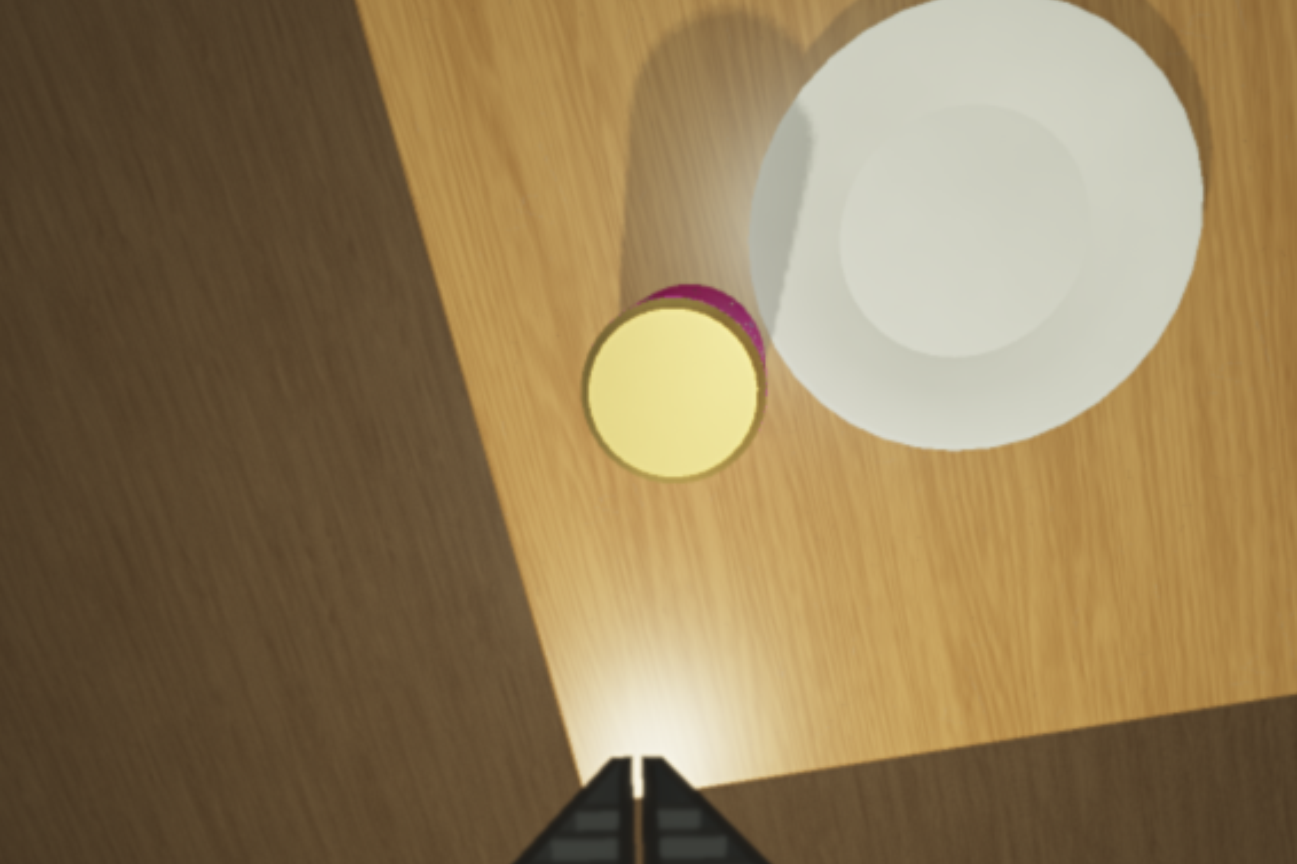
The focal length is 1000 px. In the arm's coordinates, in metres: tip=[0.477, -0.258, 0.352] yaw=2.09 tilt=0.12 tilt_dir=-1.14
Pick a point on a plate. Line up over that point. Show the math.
Plate: pixel (975, 221)
Going straight down, the gripper lands at: (713, 427)
Error right in the image ~ 0.115 m
Error up in the image ~ 0.076 m
Image right, in the arm's axes = (cos(yaw), sin(yaw)) = (cos(2.09), sin(2.09)) = (-0.496, 0.868)
Image up, in the arm's axes = (-sin(yaw), cos(yaw)) = (-0.868, -0.496)
Move = error right * image right + error up * image up = 0.115 * (-0.496, 0.868) + 0.076 * (-0.868, -0.496) = (-0.123, 0.062) m
Goal = tip + move = (0.477, -0.258) + (-0.123, 0.062) = (0.354, -0.196) m
Length of the move = sqrt((-0.123)**2 + 0.062**2) = 0.138 m
Lined up before moving (within 0.02 m)? 0.138 >= 0.02, so no
